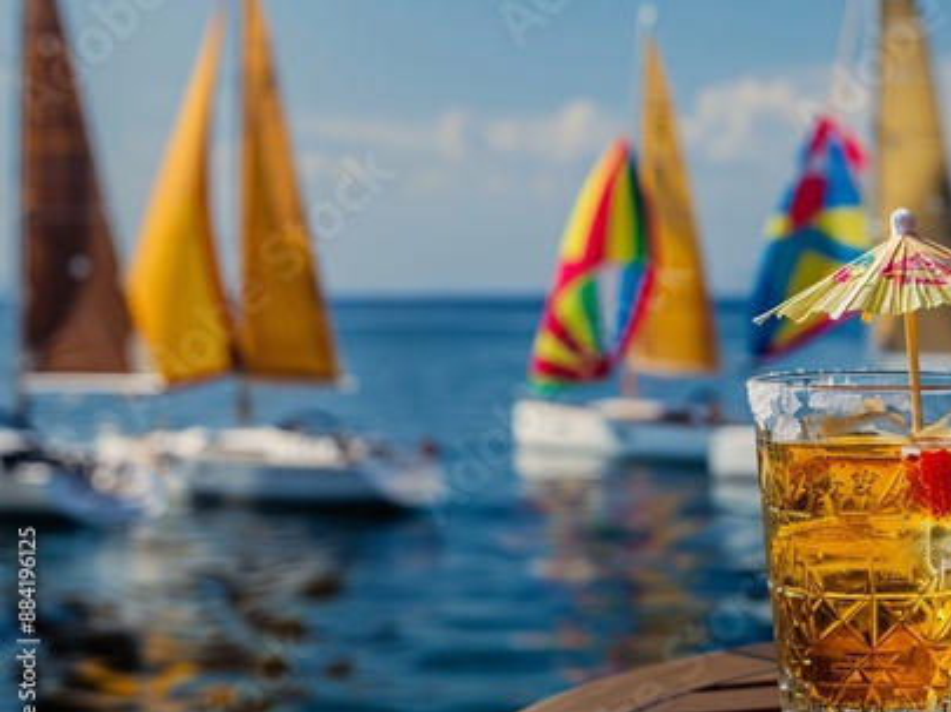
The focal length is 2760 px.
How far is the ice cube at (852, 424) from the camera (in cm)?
83.3
